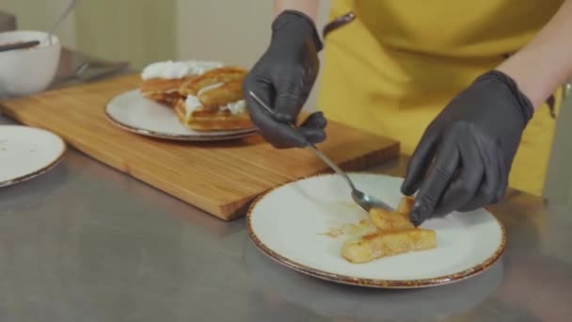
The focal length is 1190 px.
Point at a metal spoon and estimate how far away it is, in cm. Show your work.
Pixel: (357, 193)
Opposite edges: (249, 91), (392, 210)
Apparent span = √((392 - 249)² + (210 - 91)²) = 186 px
Physical span ≈ 19.6 cm
Distance from the camera = focal length × physical span / apparent span = 1190 × 19.6 / 186 = 125.4 cm
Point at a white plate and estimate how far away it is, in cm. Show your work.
Pixel: (334, 207)
Opposite edges: (247, 217), (500, 254)
Apparent span = √((500 - 247)² + (254 - 217)²) = 256 px
Physical span ≈ 25.3 cm
Distance from the camera = focal length × physical span / apparent span = 1190 × 25.3 / 256 = 117.6 cm
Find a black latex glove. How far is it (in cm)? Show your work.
Pixel: (468, 150)
Opposite edges: (417, 223), (513, 82)
Apparent span = √((513 - 417)² + (223 - 82)²) = 171 px
Physical span ≈ 17.3 cm
Distance from the camera = focal length × physical span / apparent span = 1190 × 17.3 / 171 = 120.4 cm
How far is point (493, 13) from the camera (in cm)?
154.3
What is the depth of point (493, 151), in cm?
120.3
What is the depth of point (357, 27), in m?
1.684
